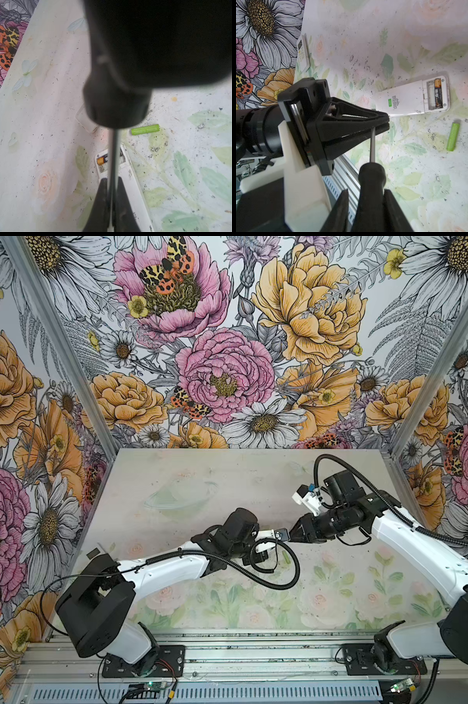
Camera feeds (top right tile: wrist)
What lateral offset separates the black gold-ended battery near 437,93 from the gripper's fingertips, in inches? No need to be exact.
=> right: 5
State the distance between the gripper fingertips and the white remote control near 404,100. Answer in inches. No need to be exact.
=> 7
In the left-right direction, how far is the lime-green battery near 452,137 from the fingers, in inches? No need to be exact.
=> right: 5
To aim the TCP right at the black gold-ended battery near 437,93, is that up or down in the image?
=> up
